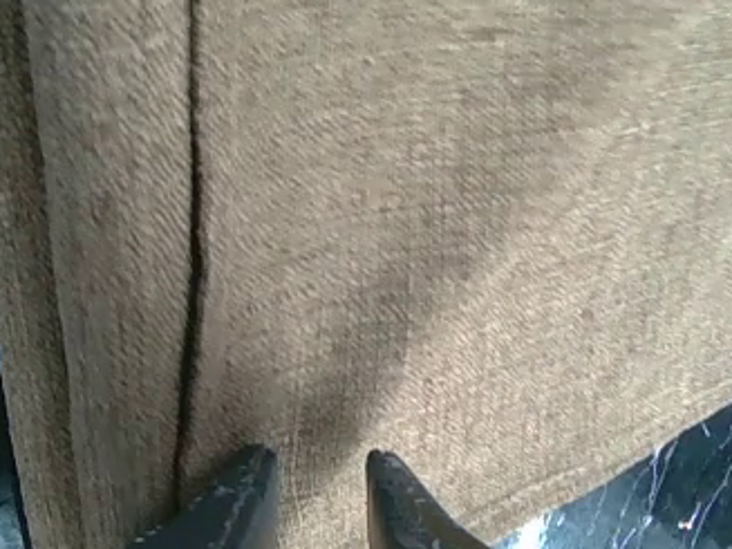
how much to nudge the hand left or right for the fabric at pixel (x=455, y=126) -> right 0.022 m
What's the approach distance from the fingertips to the fabric at pixel (x=455, y=126)? -> 0.039 m
